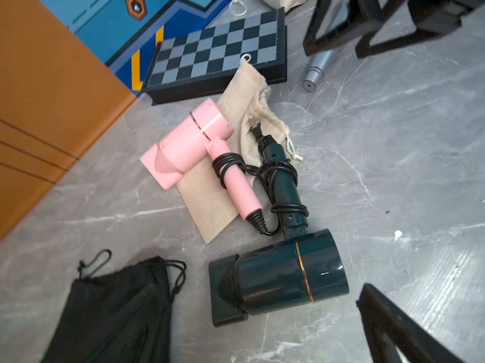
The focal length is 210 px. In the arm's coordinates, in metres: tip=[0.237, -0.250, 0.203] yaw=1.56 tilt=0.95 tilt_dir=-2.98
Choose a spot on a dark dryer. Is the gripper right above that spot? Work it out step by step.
Dark dryer: pixel (284, 272)
Where the gripper would land: (291, 291)
Error right in the picture ≈ -0.005 m
Error up in the picture ≈ 0.017 m
Picture right, in the arm's axes = (cos(yaw), sin(yaw)) = (cos(1.56), sin(1.56)) = (0.011, 1.000)
Picture up, in the arm's axes = (-sin(yaw), cos(yaw)) = (-1.000, 0.011)
Move = error right · picture right + error up · picture up = -0.005 · (0.011, 1.000) + 0.017 · (-1.000, 0.011) = (-0.017, -0.005) m
Target = tip + move = (0.237, -0.250) + (-0.017, -0.005) = (0.220, -0.255) m
Distance to move = √((-0.017)² + (-0.005)²) = 0.018 m
Lined up (within 0.02 m)? 0.018 < 0.02, so yes
